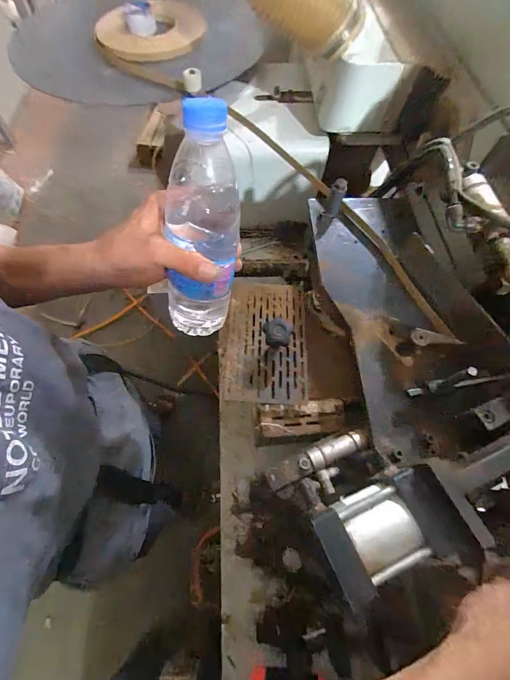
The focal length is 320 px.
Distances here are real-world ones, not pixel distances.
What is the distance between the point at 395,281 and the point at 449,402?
20.6cm

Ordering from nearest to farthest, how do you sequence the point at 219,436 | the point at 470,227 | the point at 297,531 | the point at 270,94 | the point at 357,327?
the point at 470,227 → the point at 357,327 → the point at 297,531 → the point at 219,436 → the point at 270,94

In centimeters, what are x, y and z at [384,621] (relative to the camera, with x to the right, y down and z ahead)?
(21.3, 47.3, 58.3)

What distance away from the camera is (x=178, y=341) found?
755 millimetres

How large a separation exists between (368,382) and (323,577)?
1.328 ft

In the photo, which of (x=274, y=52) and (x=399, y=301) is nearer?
(x=399, y=301)

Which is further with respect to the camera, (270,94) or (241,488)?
(270,94)

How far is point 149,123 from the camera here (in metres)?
1.798

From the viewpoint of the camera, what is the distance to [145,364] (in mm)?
747

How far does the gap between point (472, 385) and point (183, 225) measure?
0.411 m

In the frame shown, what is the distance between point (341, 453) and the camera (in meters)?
0.441

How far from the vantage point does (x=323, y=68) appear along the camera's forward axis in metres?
0.645

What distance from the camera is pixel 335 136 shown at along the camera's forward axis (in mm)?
729

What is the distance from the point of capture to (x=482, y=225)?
16.43 inches

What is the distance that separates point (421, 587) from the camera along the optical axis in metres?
0.590

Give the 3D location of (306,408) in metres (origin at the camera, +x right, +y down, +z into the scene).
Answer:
(0.077, 0.104, 0.513)

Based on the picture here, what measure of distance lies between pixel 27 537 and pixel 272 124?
0.932 metres

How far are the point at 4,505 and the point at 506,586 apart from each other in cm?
44.2

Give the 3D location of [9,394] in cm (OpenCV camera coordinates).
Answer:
(-18.4, 3.9, 22.3)

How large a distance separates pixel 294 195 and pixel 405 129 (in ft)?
0.905

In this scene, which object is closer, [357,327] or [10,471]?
[10,471]

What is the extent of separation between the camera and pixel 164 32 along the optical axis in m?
0.857

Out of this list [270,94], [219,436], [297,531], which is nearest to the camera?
[297,531]
